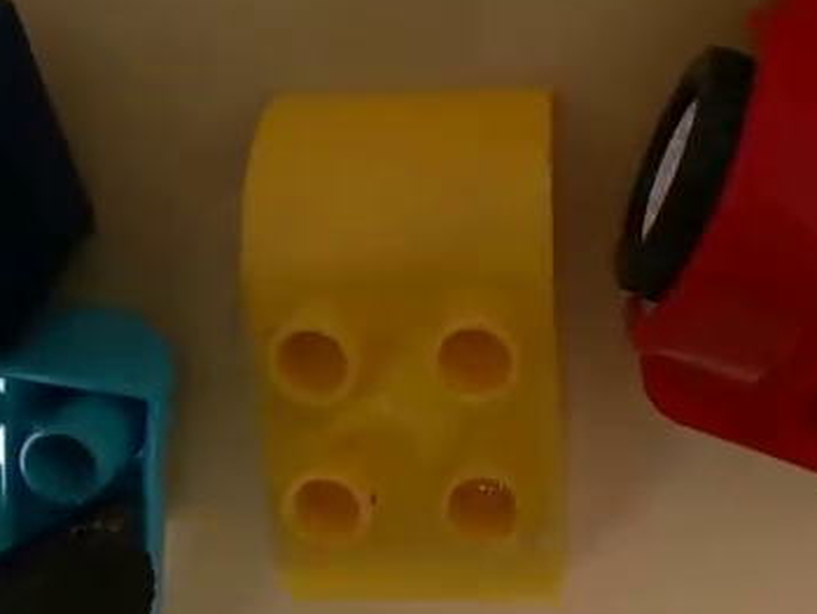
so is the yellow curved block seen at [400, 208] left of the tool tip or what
Yes.
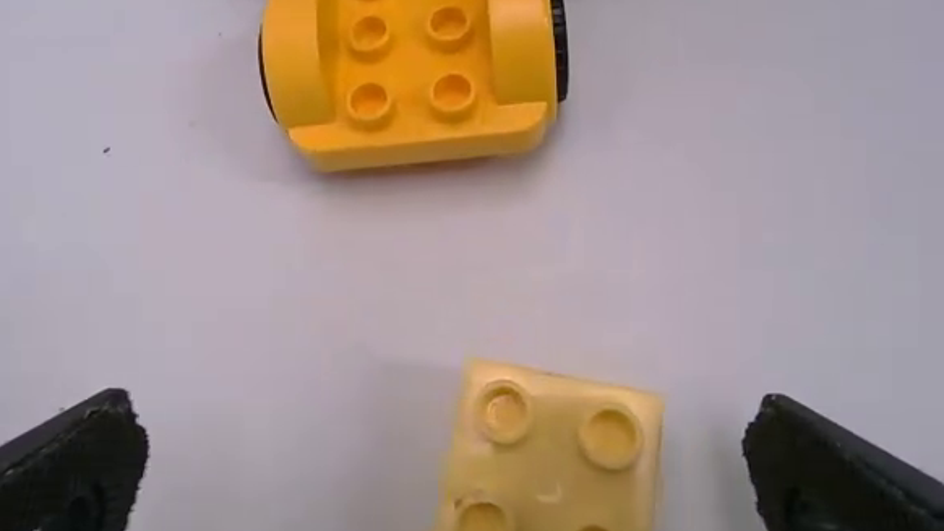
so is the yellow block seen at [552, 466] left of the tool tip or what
No.
